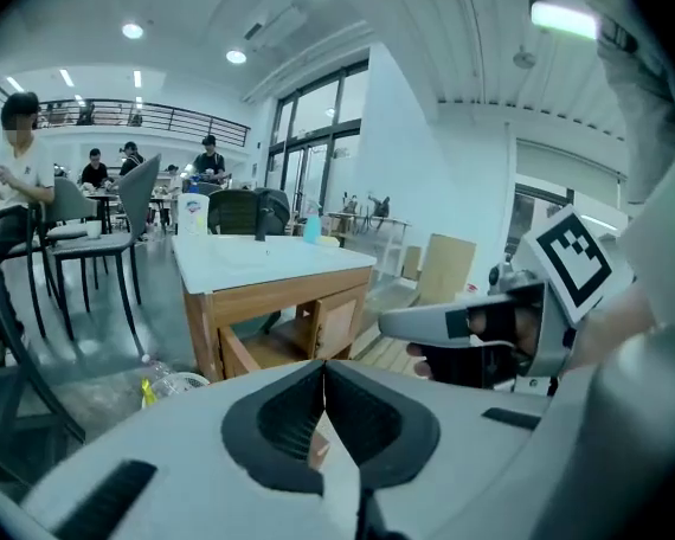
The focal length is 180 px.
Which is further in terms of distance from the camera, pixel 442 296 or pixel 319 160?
pixel 319 160

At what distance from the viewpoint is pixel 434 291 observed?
7.803 feet

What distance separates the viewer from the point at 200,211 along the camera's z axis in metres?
0.42

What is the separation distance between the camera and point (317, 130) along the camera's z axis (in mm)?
3523

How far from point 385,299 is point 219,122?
6.66 meters

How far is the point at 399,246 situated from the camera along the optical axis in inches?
90.13

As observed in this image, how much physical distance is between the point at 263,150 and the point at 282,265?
19.290 feet

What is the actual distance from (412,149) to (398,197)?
2.534 feet

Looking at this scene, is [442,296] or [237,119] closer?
[442,296]

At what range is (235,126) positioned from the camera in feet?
13.97

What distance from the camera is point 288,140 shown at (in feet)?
13.62

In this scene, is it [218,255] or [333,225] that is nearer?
[218,255]

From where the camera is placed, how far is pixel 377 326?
1.30 m

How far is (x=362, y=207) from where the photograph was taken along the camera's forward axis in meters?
2.18

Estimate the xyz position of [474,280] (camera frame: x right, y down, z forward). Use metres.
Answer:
(1.814, 0.129, 2.088)

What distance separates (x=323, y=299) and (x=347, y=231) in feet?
8.13

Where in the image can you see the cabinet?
[288, 316]

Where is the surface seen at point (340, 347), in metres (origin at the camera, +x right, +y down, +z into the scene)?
(0.015, 0.313, 0.687)
